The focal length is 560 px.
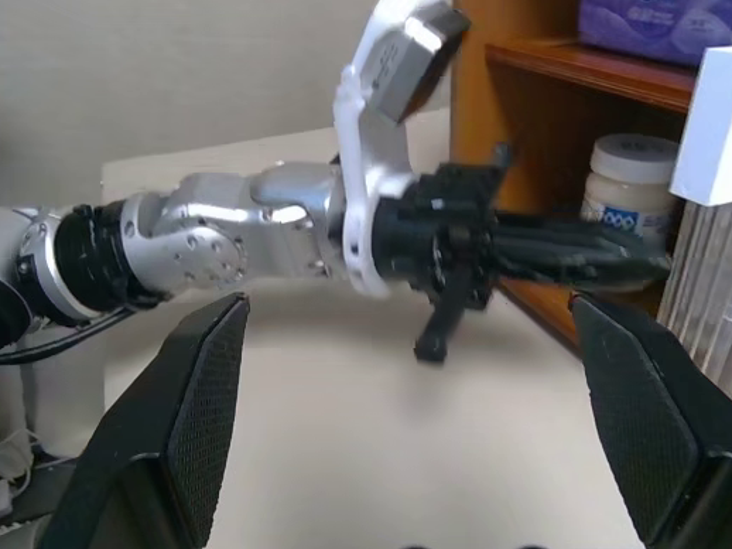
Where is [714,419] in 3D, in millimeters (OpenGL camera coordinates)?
(45, -19, -70)

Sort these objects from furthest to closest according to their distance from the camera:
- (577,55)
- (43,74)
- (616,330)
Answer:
(43,74)
(577,55)
(616,330)

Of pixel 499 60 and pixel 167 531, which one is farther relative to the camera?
pixel 499 60

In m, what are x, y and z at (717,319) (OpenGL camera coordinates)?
(0.147, -0.019, -0.231)

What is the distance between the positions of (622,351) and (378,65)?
0.146m

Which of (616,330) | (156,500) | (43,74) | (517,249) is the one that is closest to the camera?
(156,500)

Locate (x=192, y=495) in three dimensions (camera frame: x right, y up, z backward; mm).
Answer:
(-23, -30, -73)

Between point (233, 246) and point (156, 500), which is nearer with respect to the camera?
point (156, 500)

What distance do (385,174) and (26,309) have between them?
19.9 centimetres

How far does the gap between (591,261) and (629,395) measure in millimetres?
131

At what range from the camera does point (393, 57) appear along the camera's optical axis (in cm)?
19.5

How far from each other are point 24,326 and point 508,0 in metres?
0.335

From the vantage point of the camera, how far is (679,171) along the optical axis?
8.21 inches

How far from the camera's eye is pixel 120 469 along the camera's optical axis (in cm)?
6.4

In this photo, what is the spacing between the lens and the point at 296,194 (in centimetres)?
25.4

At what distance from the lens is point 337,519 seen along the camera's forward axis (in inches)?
10.00

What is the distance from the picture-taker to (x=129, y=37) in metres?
0.880

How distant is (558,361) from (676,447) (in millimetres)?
277

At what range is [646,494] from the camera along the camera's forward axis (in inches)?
3.04

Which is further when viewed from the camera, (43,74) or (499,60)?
(43,74)

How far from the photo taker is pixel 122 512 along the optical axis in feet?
0.210

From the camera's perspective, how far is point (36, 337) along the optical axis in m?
0.300

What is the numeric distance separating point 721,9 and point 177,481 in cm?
29.6
